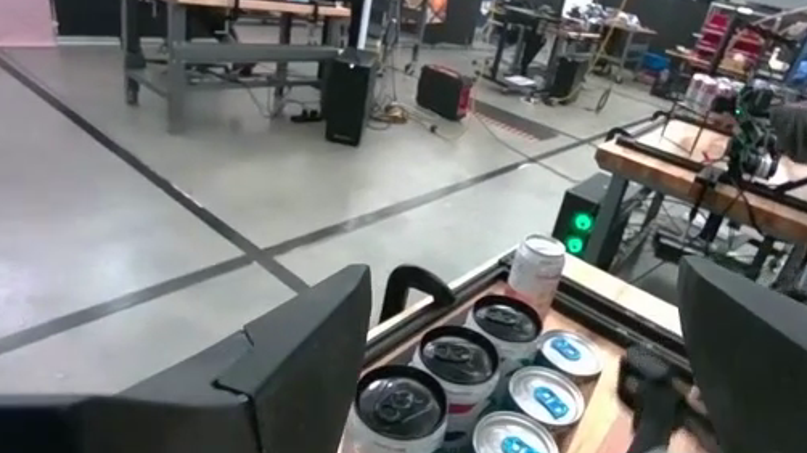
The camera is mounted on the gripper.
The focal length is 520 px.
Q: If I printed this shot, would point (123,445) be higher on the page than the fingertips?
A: No
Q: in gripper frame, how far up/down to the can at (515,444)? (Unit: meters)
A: 0.190 down
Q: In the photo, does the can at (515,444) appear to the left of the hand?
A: No
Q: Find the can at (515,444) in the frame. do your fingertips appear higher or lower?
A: Higher
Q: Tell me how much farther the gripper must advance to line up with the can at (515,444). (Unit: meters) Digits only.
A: 0.146
